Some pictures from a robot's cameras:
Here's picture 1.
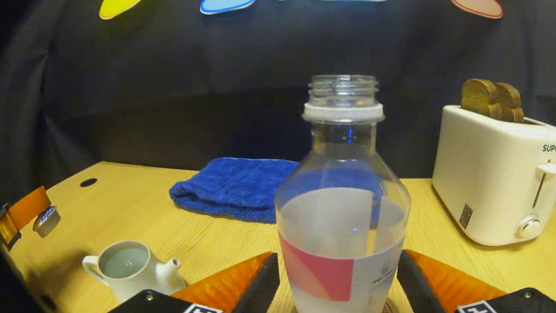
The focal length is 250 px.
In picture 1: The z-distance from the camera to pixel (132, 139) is fifty-six centimetres.
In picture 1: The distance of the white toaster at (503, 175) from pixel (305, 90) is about thirty-four centimetres.
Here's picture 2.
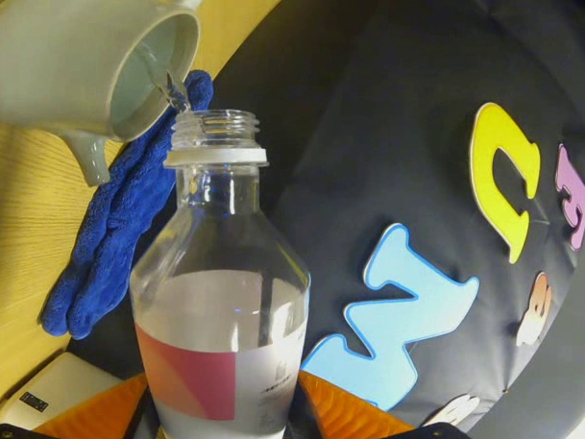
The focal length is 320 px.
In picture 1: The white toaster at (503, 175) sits fifteen centimetres from the camera.
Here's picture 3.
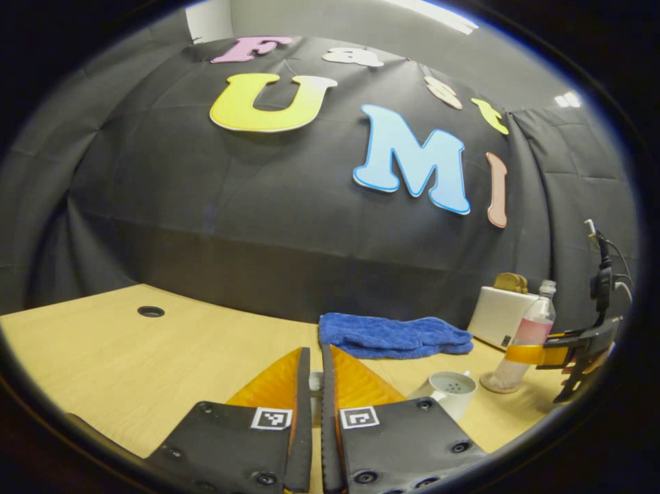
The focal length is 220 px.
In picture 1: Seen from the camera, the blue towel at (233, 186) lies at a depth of thirty-five centimetres.
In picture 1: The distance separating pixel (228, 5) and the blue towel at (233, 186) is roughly thirty-eight centimetres.
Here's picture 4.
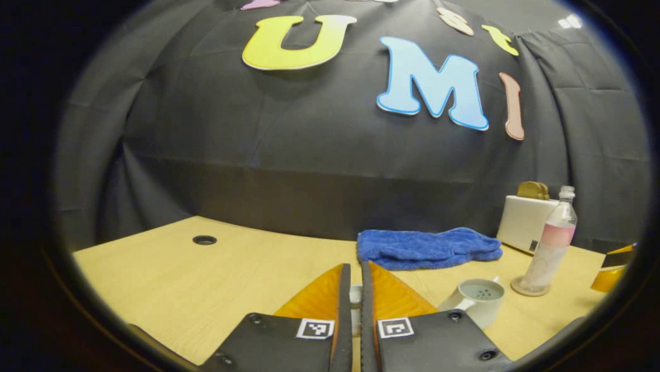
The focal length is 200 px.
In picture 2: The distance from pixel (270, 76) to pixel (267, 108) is seven centimetres.
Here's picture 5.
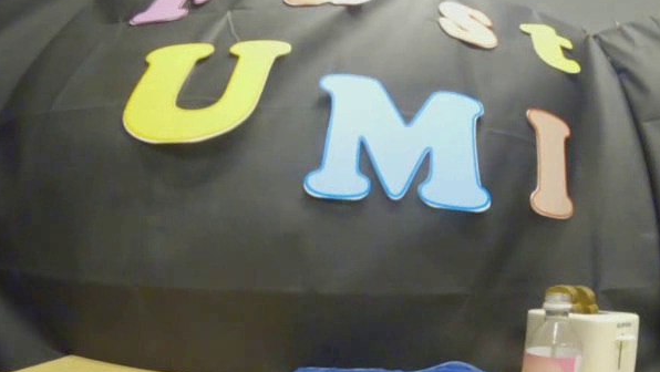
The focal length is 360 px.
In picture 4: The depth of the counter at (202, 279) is twenty-three centimetres.
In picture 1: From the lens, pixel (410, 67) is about thirty-four centimetres away.
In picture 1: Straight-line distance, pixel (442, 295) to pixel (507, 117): twenty-six centimetres.
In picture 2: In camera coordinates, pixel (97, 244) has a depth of twenty-five centimetres.
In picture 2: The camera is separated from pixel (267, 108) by forty-five centimetres.
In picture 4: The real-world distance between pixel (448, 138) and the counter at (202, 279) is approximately sixty-seven centimetres.
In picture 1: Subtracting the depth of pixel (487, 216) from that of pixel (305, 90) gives twenty-three centimetres.
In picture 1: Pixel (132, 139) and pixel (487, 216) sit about seventy-five centimetres from each other.
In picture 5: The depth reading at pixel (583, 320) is forty centimetres.
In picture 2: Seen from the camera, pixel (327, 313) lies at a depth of forty-seven centimetres.
